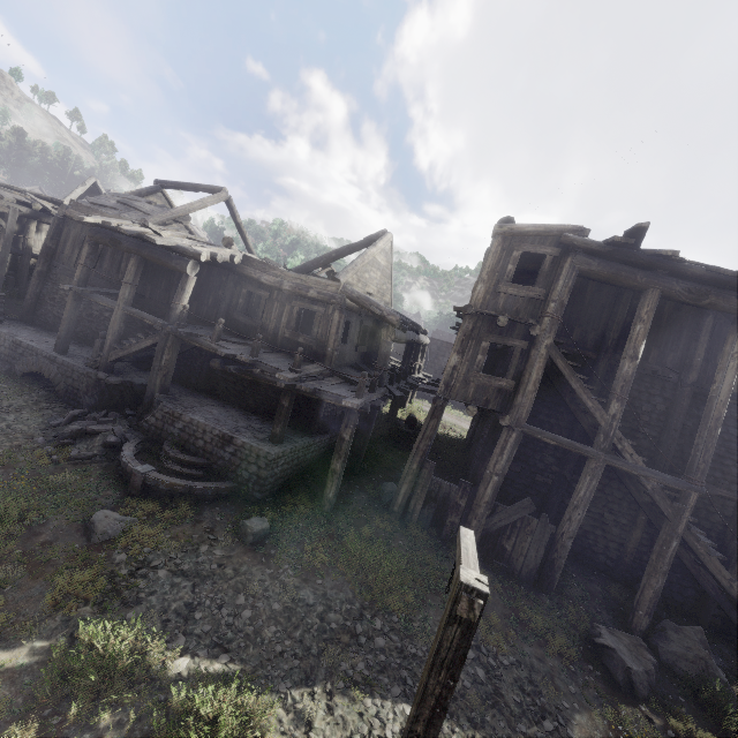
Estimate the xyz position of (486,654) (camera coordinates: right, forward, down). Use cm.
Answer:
(257, 810, 627)

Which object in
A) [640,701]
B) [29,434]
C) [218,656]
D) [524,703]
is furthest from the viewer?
[29,434]

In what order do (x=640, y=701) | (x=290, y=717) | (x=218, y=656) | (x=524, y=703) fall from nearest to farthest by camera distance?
(x=290, y=717) → (x=218, y=656) → (x=524, y=703) → (x=640, y=701)

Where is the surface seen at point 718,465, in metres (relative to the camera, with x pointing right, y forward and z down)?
(10.87, 11.46, 2.99)

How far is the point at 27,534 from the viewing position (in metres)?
8.02

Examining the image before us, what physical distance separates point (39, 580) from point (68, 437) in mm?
5036

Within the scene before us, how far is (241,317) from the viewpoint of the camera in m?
14.4

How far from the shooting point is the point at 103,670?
5977 millimetres

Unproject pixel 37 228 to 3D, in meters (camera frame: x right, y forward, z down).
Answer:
(-20.26, 22.55, -8.56)

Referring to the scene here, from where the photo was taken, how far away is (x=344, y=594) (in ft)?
28.2

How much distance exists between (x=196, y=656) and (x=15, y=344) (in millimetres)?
14058

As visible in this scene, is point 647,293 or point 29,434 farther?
point 29,434

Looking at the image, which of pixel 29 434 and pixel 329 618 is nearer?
pixel 329 618

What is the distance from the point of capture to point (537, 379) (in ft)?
34.9

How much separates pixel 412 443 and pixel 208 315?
1027 cm

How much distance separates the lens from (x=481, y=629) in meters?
8.58

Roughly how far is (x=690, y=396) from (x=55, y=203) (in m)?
33.3

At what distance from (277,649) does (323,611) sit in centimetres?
126

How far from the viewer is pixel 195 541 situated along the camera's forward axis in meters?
8.91

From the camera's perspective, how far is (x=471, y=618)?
135 inches

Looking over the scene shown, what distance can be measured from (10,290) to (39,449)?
16.1m

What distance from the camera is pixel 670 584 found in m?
11.6

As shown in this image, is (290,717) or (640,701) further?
(640,701)
